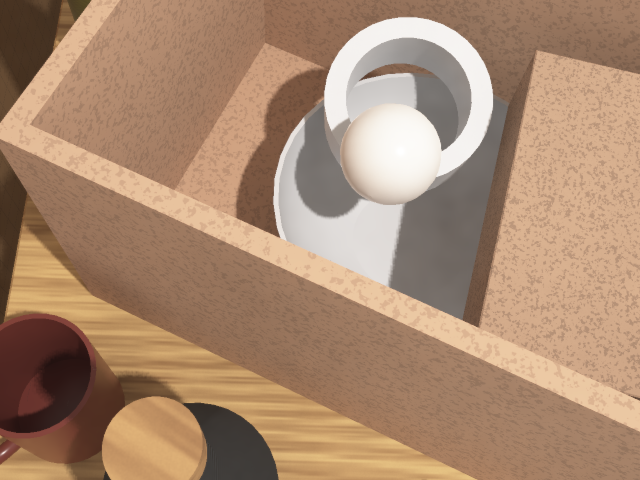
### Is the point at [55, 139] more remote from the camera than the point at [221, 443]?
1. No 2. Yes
2

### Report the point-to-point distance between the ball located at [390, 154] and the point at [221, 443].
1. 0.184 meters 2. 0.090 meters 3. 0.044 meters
1

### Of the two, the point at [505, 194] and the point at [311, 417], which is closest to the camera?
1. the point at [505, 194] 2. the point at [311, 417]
1

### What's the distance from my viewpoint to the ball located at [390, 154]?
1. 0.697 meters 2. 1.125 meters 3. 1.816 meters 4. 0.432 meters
4

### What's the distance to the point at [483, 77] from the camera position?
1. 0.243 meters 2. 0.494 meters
2

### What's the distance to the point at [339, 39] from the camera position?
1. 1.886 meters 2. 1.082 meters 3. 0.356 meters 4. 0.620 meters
4

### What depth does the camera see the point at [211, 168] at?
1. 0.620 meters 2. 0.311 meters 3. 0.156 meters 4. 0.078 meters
1

